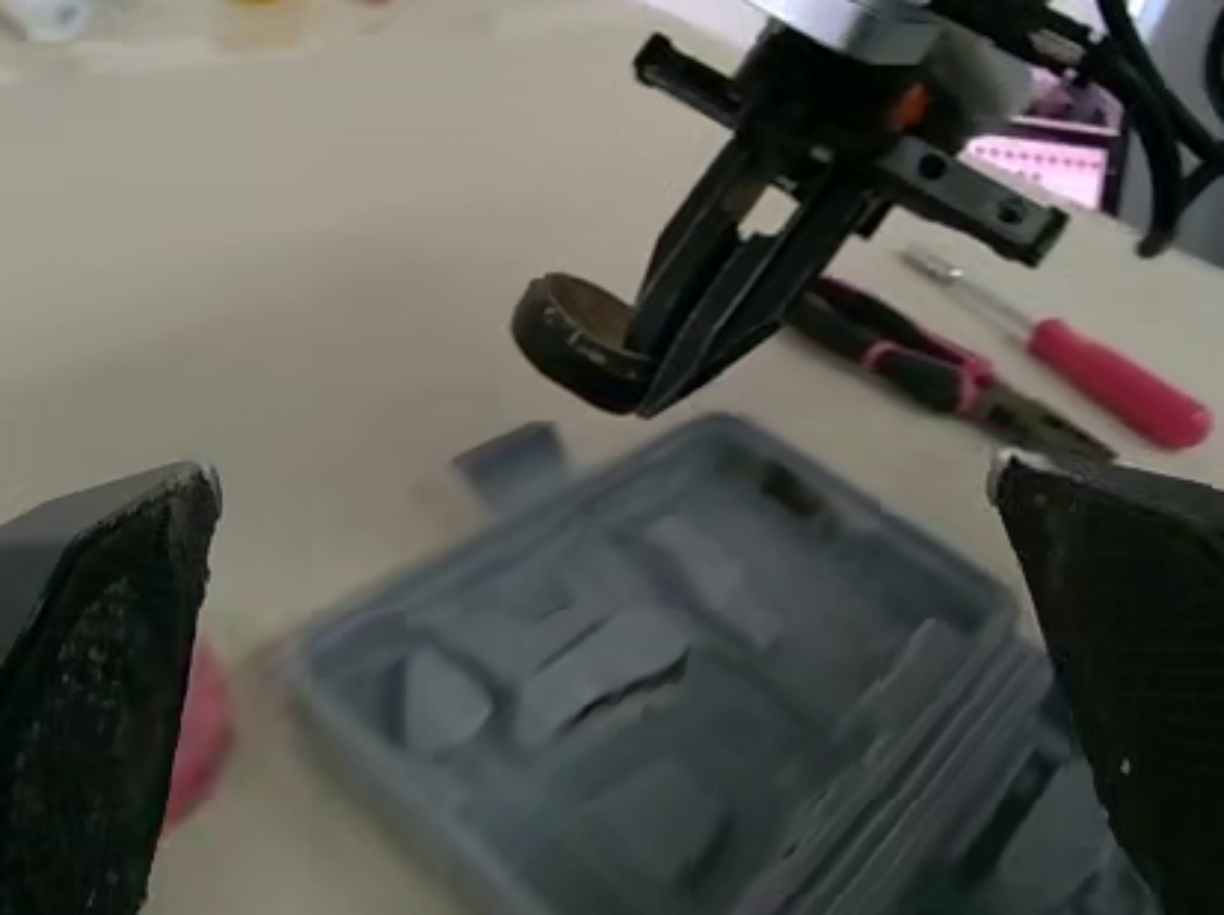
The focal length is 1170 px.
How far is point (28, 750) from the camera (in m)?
0.064
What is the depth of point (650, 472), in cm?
36.6
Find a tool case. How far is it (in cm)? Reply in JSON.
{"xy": [721, 735], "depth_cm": 28.8}
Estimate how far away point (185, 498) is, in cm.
9.5
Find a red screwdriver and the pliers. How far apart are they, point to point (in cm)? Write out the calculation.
Red screwdriver: pixel (1130, 389), depth ≈ 50.7 cm
Pliers: pixel (846, 321), depth ≈ 50.0 cm
Difference in the image plane ≈ 13.0 cm
Depth difference = 50.7 - 50.0 = 0.7 cm
Distance = √(difference in the image plane² + depth difference²) = √(13.0² + 0.7²) = 13.0 cm
